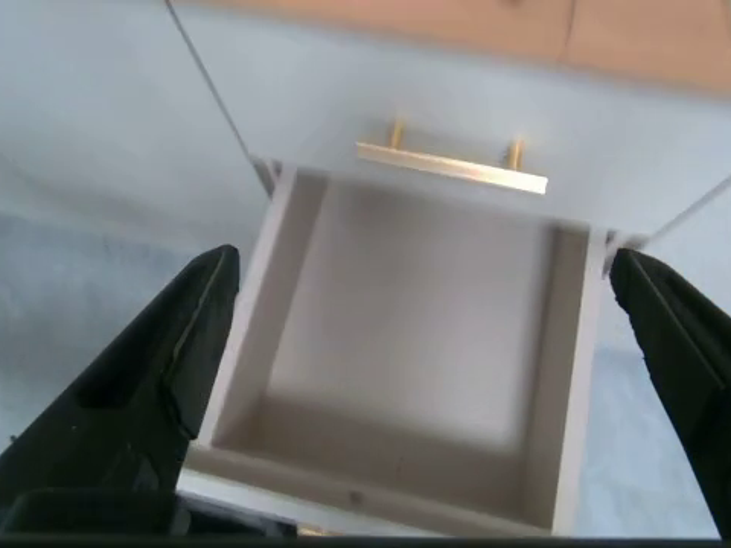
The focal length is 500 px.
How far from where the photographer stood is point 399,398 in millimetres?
586

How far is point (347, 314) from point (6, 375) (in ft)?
2.618

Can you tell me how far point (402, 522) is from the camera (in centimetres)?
41.5

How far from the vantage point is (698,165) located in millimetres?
317

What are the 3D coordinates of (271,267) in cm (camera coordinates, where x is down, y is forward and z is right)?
(-0.7, 50.1, -9.3)

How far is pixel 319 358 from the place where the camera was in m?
0.602

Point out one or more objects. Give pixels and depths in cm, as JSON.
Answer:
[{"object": "drawer", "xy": [395, 411], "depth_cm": 58.3}]

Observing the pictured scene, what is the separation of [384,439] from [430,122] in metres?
0.382

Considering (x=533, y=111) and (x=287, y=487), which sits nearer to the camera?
(x=533, y=111)

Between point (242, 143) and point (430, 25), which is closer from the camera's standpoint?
point (430, 25)

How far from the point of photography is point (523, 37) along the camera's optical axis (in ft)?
0.815

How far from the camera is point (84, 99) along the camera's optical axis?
41.0 cm

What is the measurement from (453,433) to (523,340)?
137mm

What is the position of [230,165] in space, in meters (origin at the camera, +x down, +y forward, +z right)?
(-0.103, 0.476, -0.127)

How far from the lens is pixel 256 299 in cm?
48.0

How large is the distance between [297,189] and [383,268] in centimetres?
15.6

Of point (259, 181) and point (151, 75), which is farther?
point (259, 181)

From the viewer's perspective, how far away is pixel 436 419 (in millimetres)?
576
